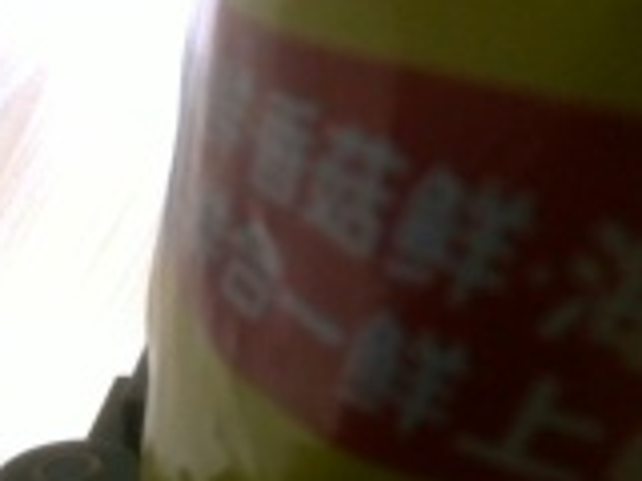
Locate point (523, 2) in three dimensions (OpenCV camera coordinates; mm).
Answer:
(11, -13, 49)

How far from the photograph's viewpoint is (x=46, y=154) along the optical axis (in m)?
0.244

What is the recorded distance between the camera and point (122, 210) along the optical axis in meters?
0.284

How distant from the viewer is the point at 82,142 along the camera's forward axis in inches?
10.01

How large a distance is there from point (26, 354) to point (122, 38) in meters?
0.105

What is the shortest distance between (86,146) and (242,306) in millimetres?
208

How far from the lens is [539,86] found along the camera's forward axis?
0.160 ft

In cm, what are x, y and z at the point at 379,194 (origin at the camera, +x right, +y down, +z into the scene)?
(0.4, -0.3, 5.4)

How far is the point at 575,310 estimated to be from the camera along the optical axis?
0.167 ft

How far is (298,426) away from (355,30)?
2.6cm

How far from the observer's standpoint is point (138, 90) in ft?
0.866

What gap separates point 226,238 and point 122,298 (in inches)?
10.03

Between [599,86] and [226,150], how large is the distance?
2.5 cm

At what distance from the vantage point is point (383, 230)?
0.177ft

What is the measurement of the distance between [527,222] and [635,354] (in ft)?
0.033

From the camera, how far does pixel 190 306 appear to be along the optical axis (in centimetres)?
6.5

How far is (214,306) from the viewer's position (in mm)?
63

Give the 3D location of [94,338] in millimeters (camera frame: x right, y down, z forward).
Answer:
(-79, 35, 304)
